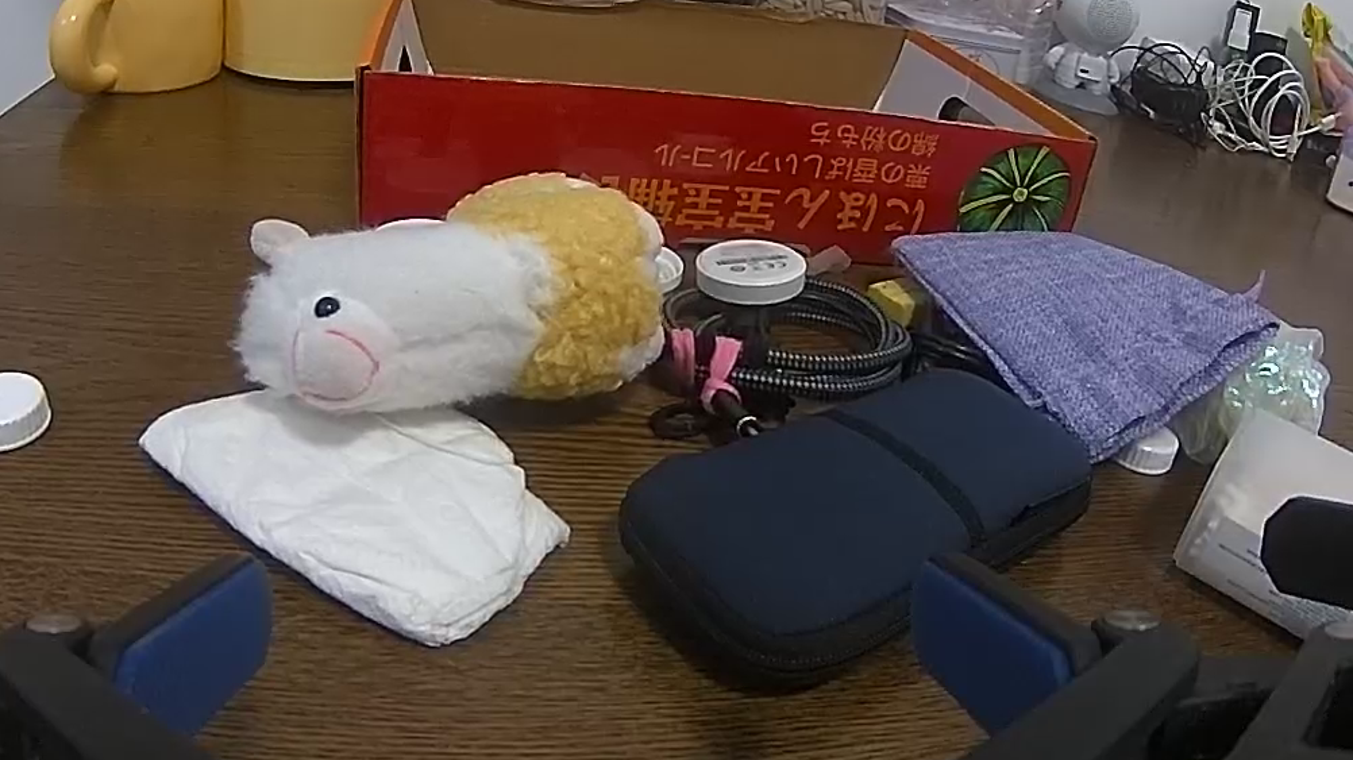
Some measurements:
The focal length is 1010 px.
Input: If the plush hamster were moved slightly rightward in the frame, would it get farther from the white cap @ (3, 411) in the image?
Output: Yes
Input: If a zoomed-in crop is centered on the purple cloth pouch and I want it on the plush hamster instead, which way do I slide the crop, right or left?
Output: Left
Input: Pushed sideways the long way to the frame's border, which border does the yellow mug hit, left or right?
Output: Right
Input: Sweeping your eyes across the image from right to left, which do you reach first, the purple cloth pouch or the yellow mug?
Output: The purple cloth pouch
